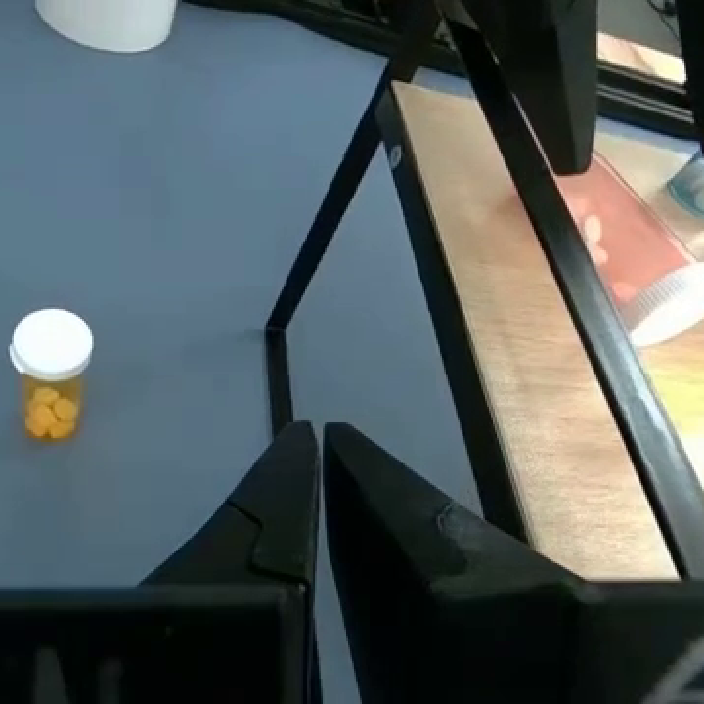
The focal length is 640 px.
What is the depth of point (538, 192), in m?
0.134
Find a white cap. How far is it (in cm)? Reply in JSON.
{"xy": [51, 341], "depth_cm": 21.8}
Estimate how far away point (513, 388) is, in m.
0.149
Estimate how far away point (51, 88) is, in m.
0.383
